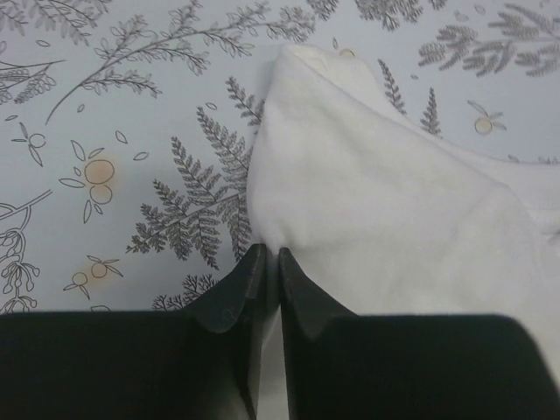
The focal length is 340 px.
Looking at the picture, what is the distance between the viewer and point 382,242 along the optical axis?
0.498 ft

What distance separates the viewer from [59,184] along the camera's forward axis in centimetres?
14.8

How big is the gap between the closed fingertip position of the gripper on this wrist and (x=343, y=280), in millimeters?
34

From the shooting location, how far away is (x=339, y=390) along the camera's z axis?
3.9 centimetres

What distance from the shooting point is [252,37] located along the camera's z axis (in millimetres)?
155

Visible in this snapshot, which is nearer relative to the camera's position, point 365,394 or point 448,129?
point 365,394

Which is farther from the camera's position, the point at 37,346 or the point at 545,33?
the point at 545,33

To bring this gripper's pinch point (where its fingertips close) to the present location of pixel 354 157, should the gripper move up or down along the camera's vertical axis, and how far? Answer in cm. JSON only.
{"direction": "up", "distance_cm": 4.3}

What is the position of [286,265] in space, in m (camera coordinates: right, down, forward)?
(0.005, 0.018, 0.116)

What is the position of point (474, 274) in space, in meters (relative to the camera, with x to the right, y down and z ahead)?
(0.091, 0.028, 0.153)

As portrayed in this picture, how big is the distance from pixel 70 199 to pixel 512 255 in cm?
19.9

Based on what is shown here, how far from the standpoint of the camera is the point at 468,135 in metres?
0.160

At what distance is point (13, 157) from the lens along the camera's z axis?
147 mm

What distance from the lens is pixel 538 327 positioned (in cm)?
15.4

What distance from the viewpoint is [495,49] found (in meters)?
0.162

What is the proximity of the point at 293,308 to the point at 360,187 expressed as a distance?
85 millimetres

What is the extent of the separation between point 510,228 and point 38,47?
0.227 m

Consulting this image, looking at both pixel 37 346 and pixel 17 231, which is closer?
pixel 37 346

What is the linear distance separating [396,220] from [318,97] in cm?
6.4

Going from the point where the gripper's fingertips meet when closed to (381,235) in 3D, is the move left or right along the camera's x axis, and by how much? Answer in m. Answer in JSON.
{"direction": "right", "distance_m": 0.049}

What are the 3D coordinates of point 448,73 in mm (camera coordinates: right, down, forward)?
(83, -66, 160)

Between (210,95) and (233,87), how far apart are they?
0.42 inches

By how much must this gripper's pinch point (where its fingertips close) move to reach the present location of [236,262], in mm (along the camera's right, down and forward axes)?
(-15, 4, 2)

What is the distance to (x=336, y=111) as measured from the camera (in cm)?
15.1

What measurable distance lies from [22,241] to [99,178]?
42mm
